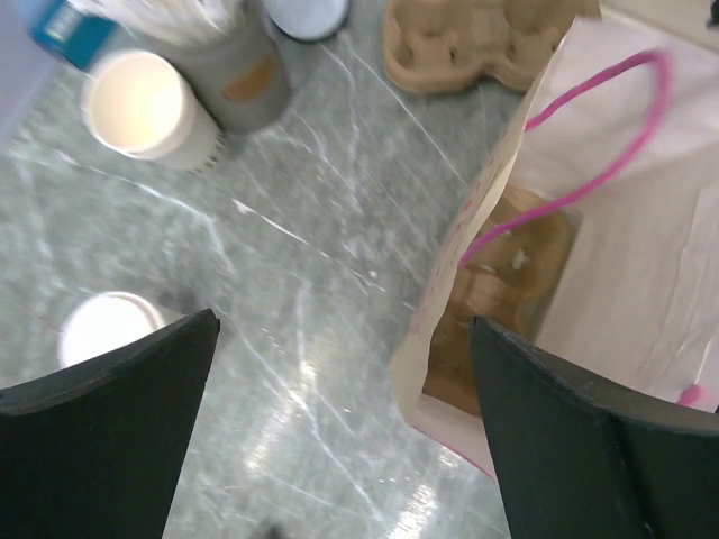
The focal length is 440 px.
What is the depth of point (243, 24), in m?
0.35
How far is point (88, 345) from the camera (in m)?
0.35
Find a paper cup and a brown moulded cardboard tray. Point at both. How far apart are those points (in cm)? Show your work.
Paper cup: pixel (143, 111), depth ~ 37.1 cm
Brown moulded cardboard tray: pixel (443, 44), depth ~ 47.6 cm
Offset in the image plane ~ 29.7 cm
Depth offset = 47.6 - 37.1 = 10.5 cm
Total distance = sqrt(offset in the image plane**2 + depth offset**2) = sqrt(29.7**2 + 10.5**2) = 31.5 cm
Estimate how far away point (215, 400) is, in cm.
45.8
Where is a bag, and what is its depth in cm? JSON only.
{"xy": [615, 291], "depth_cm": 30.0}
